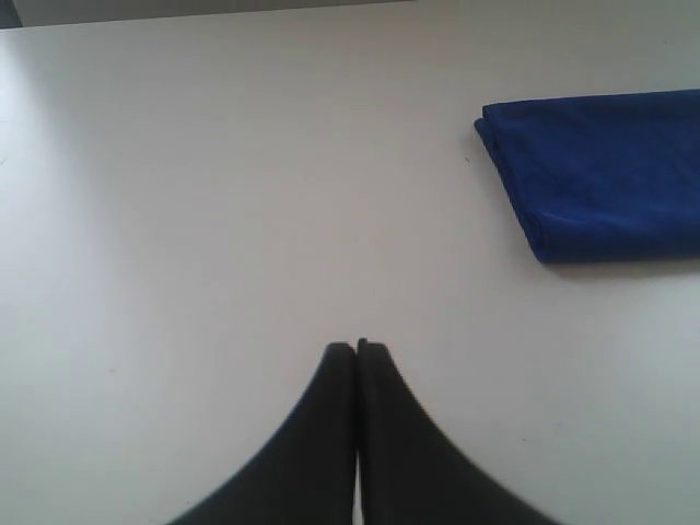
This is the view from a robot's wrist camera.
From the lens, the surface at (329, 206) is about 367 mm away.
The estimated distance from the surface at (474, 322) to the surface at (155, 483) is 170 mm.
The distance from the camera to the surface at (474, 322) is 289 mm.
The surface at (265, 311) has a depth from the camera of 297 mm.
